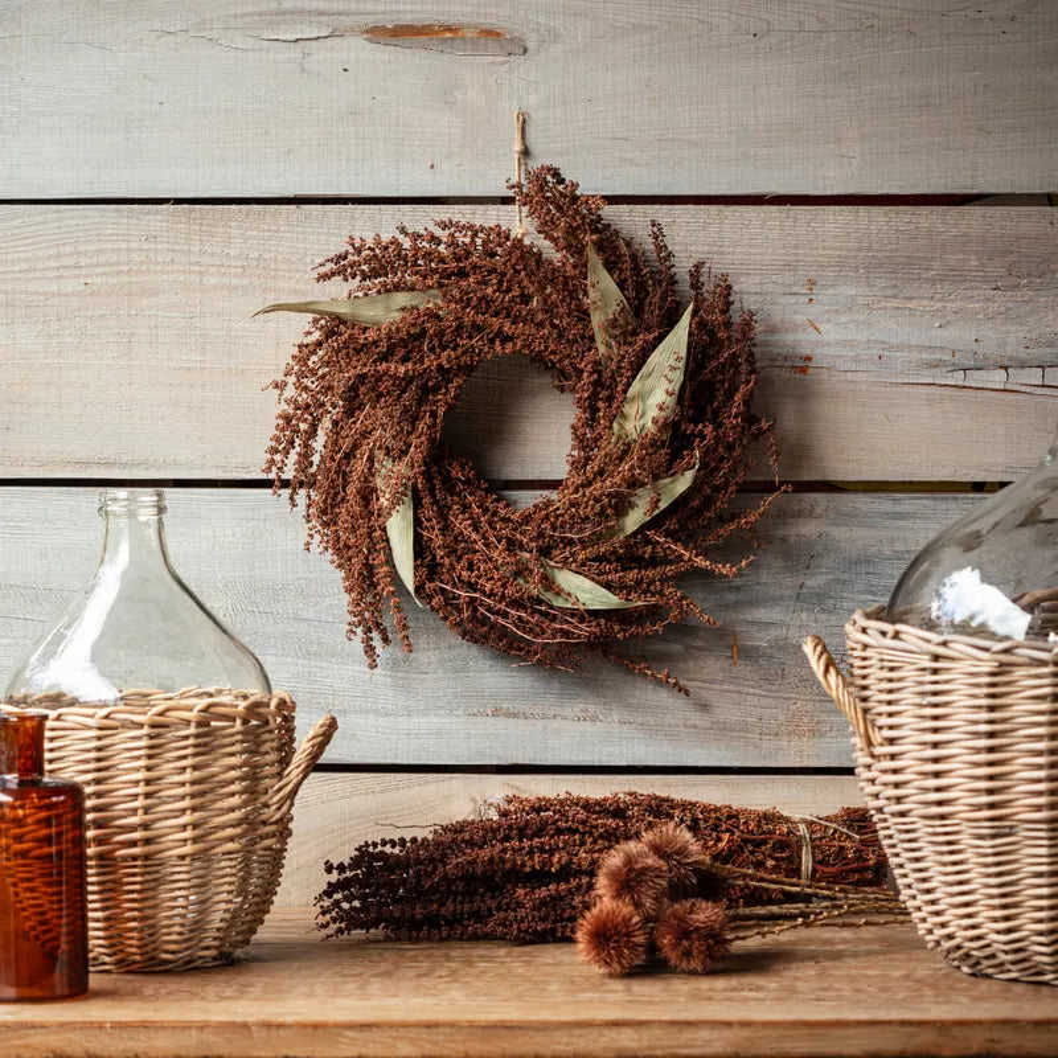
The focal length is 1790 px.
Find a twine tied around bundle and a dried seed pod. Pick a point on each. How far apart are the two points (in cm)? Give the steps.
Twine tied around bundle: at (808, 841), depth ≈ 125.7 cm
Dried seed pod: at (611, 936), depth ≈ 111.3 cm
Gap in the image plane ≈ 14.9 cm
Depth gap = 125.7 − 111.3 = 14.4 cm
Distance = √(gap in the image plane² + depth gap²) = √(14.9² + 14.4²) = 20.7 cm
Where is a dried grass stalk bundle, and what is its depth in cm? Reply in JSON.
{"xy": [566, 857], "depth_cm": 120.9}
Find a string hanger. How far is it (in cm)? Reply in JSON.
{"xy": [519, 172], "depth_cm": 138.5}
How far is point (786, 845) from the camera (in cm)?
125.9
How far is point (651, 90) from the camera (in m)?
1.388
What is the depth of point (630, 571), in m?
1.310
